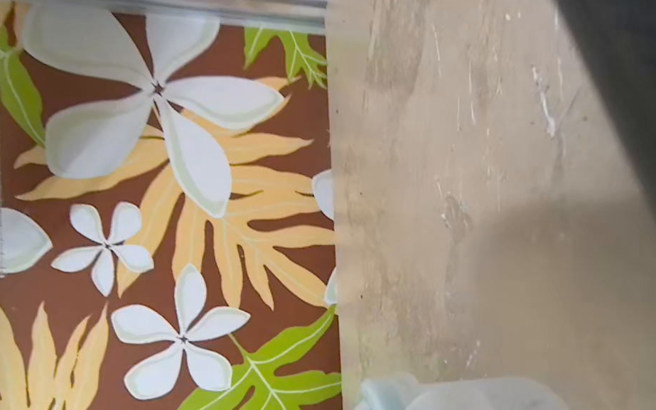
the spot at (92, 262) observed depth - 58.8 cm
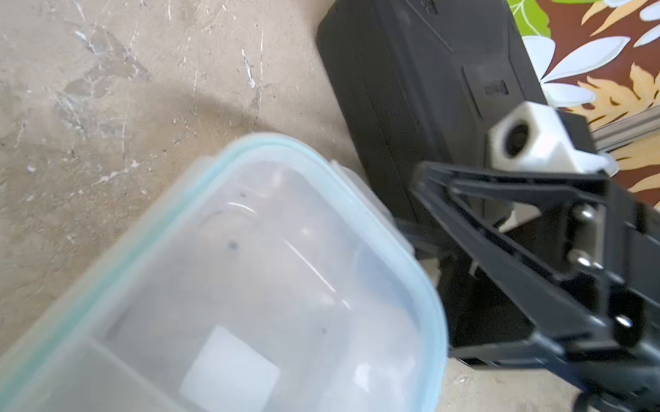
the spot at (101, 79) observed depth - 17.7 cm
